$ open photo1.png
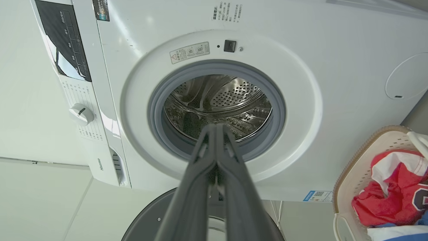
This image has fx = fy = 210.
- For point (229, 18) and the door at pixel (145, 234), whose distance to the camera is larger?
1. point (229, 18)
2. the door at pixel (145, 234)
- 2
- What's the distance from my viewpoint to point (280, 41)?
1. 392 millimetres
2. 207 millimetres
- 1
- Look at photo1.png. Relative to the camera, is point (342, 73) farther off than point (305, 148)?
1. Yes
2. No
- 2
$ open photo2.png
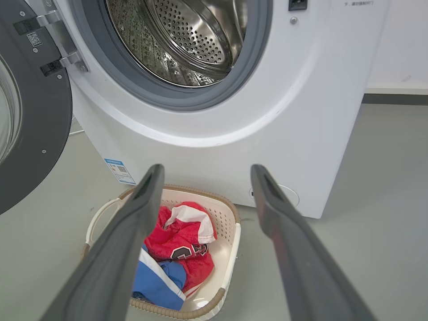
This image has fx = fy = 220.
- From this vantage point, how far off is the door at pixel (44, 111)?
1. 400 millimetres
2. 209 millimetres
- 1
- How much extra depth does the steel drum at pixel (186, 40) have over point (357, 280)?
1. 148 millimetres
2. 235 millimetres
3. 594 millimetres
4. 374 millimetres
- 2
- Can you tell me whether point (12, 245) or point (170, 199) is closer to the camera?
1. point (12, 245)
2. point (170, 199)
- 2
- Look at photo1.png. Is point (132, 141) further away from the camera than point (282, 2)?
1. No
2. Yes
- 2
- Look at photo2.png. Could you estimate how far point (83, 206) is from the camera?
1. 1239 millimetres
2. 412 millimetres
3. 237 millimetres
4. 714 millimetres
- 4
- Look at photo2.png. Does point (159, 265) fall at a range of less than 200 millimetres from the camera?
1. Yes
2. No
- 2
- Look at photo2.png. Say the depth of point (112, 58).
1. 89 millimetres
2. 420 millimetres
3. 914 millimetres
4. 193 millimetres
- 2
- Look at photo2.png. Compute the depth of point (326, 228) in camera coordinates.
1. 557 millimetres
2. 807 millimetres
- 1
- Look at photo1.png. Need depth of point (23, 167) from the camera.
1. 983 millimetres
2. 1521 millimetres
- 2
